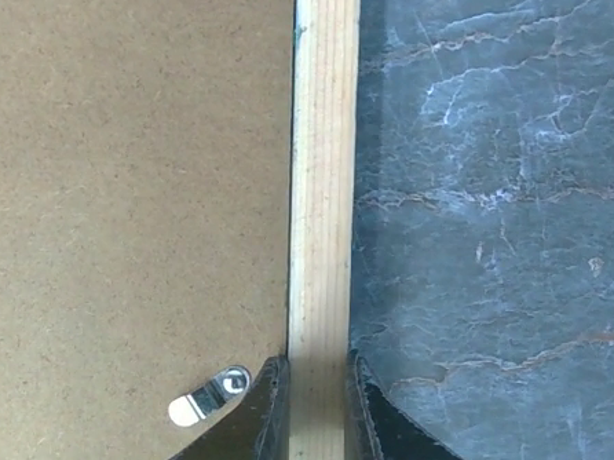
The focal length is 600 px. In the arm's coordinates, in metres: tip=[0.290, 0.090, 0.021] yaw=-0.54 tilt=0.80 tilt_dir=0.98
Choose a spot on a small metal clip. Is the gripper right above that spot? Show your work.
Small metal clip: at (225, 386)
Where the gripper would land: (318, 362)
Gap right in the image ≈ -0.025 m
Gap up in the image ≈ -0.007 m
Image right, in the arm's axes = (cos(yaw), sin(yaw)) = (cos(-0.54), sin(-0.54)) = (0.858, -0.514)
Image up, in the arm's axes = (-sin(yaw), cos(yaw)) = (0.514, 0.858)
Move = gap right × image right + gap up × image up = -0.025 × (0.858, -0.514) + (-0.007) × (0.514, 0.858) = (-0.025, 0.007) m
New position = tip + move = (0.290, 0.090) + (-0.025, 0.007) = (0.265, 0.097) m
Length of the move = √((-0.025)² + 0.007²) = 0.026 m
Lined up (within 0.02 m)? 0.026 ≥ 0.02, so no
